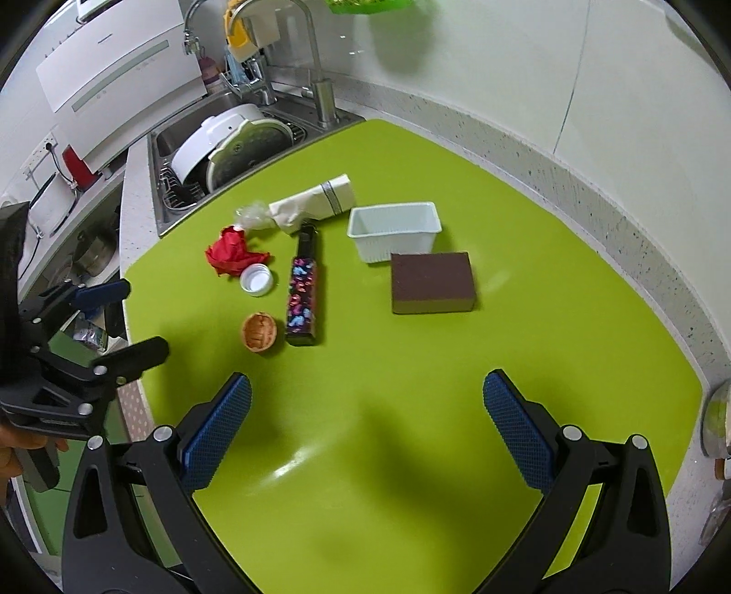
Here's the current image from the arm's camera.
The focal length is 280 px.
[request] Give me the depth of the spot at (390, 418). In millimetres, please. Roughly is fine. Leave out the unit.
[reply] 200
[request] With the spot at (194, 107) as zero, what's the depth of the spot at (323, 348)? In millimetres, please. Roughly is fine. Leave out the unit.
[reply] -470
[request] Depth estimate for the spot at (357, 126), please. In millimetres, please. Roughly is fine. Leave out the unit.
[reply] 420
